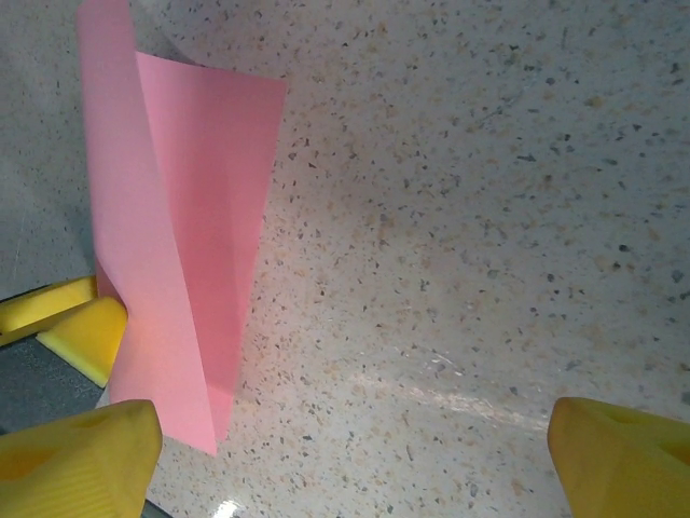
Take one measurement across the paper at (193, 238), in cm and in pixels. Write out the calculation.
Physical span: about 21.6 cm
Opposite edges: (181, 64), (208, 451)
Apparent span = sqrt((208 - 181)^2 + (451 - 64)^2) = 388 px
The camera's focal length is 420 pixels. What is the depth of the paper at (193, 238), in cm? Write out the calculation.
Distance = focal length * physical span / apparent span = 420 * 21.6 / 388 = 23.4 cm
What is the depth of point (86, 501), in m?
0.070
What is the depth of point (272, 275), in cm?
20.1
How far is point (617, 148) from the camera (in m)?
0.117
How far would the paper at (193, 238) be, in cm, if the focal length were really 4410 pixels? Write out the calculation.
Distance = focal length * physical span / apparent span = 4410 * 21.6 / 388 = 245.5 cm
